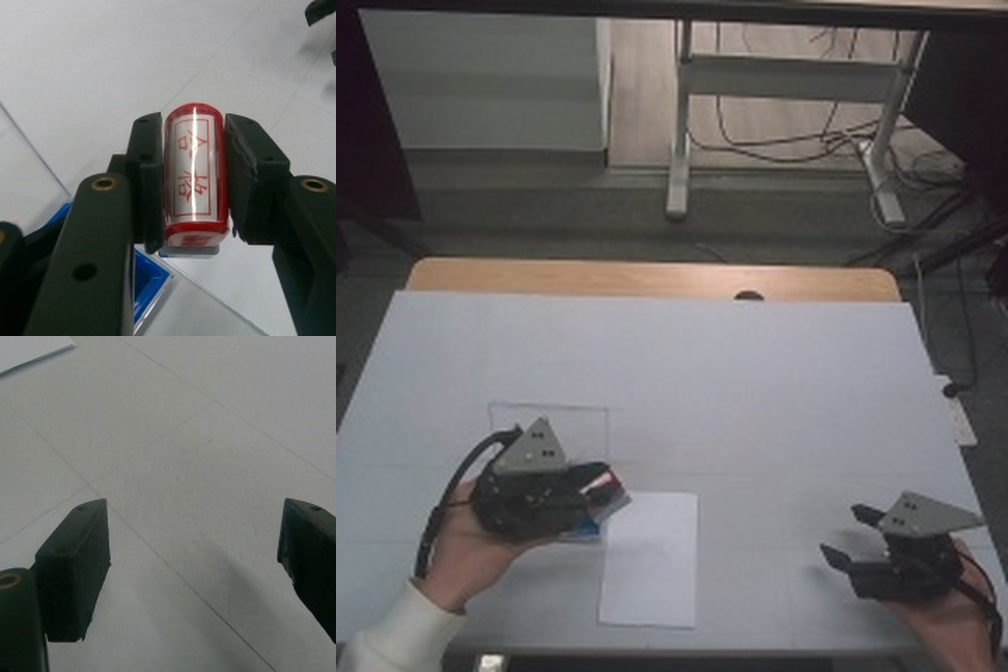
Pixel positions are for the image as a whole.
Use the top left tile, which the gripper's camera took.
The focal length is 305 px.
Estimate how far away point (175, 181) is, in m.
0.103
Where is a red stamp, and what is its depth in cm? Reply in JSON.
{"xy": [194, 174], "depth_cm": 10.2}
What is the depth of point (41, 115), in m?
0.260
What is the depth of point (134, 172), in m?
0.085
